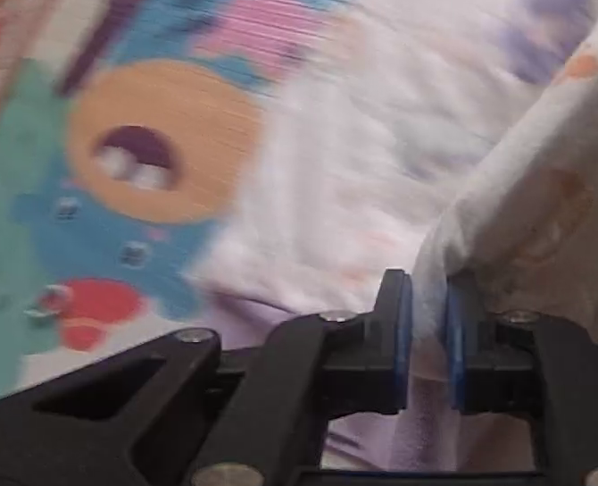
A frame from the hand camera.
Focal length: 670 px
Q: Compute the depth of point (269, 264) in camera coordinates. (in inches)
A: Approx. 11.0 in.
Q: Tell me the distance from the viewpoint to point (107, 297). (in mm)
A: Approx. 352 mm.
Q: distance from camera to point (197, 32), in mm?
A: Approx. 399 mm.
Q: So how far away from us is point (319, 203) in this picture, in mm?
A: Approx. 282 mm.
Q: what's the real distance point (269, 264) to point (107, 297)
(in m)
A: Approx. 0.118 m.
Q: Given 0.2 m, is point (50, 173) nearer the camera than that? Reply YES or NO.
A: NO.
